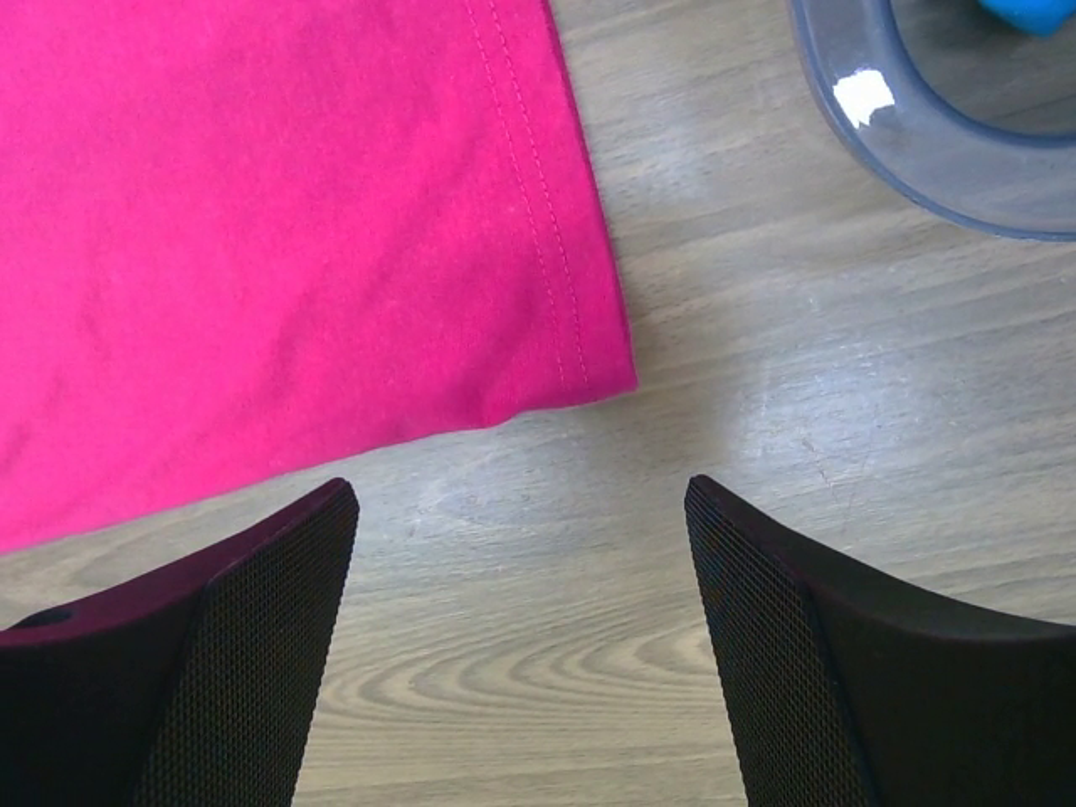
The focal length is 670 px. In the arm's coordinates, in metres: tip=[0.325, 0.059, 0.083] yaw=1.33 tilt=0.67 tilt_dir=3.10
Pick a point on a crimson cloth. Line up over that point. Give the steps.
Crimson cloth: at (305, 236)
Going straight down, the gripper lands at: (556, 424)
Offset right in the image ≈ -0.076 m
Offset up in the image ≈ 0.059 m
Image right, in the arm's axes = (cos(yaw), sin(yaw)) = (cos(1.33), sin(1.33)) = (0.238, 0.971)
Image up, in the arm's axes = (-sin(yaw), cos(yaw)) = (-0.971, 0.238)
Move = offset right * image right + offset up * image up = -0.076 * (0.238, 0.971) + 0.059 * (-0.971, 0.238) = (-0.075, -0.060) m
Target = tip + move = (0.325, 0.059) + (-0.075, -0.060) = (0.250, -0.001) m
Distance to move = sqrt((-0.075)^2 + (-0.060)^2) = 0.096 m
Already lined up (within 0.02 m)? 0.096 >= 0.02, so no
